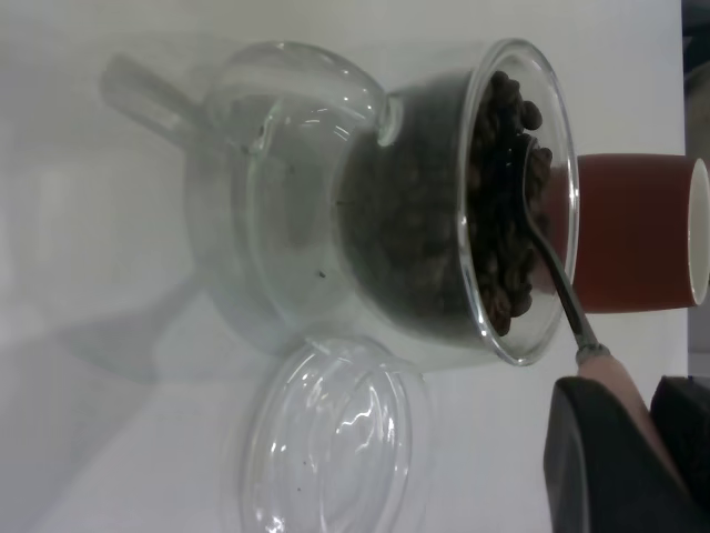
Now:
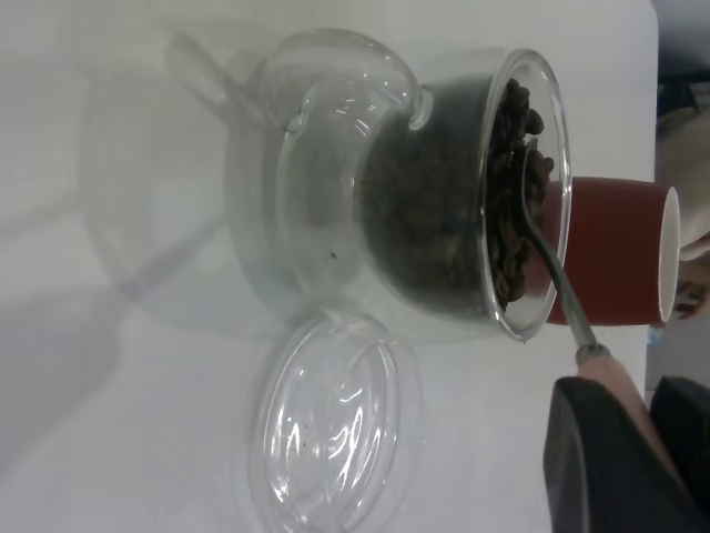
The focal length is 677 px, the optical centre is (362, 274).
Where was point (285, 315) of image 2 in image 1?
[270, 348]
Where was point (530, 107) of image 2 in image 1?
[524, 99]
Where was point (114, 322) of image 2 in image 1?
[64, 388]
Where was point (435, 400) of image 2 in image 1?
[452, 410]
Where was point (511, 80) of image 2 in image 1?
[497, 74]
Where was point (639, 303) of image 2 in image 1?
[668, 287]
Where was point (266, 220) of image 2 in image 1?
[239, 248]
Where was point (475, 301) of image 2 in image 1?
[469, 327]
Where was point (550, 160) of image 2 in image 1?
[551, 155]
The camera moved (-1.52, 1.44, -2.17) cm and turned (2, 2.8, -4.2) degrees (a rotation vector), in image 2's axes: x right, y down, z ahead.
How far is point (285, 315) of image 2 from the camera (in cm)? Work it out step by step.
Match in image 1: (270, 348)
Lens distortion: small
Without the rotation = (270, 348) rotated by (-2, -2.8, 4.2) degrees = (229, 364)
Parallax in x = 229 - 285 = -56 px
Pixels from centre = 229 - 362 = -133 px
Depth = (focal length * move right - pixels from centre * move ahead) / parallax = (677 * (-1.52) - (-133) * (-2.17)) / (-56) = (-1029.04 - 288.61) / (-56) = -1317.65 / (-56) = 23.5 cm
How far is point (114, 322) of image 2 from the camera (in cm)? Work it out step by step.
Match in image 1: (64, 388)
Lens distortion: small
Without the rotation = (64, 388) rotated by (-2, -2.8, 4.2) degrees = (13, 391)
Parallax in x = 13 - 114 = -101 px
Pixels from centre = 13 - 362 = -349 px
Depth = (focal length * move right - pixels from centre * move ahead) / parallax = (677 * (-1.52) - (-349) * (-2.17)) / (-101) = (-1029.04 - 757.33) / (-101) = -1786.37 / (-101) = 17.7 cm
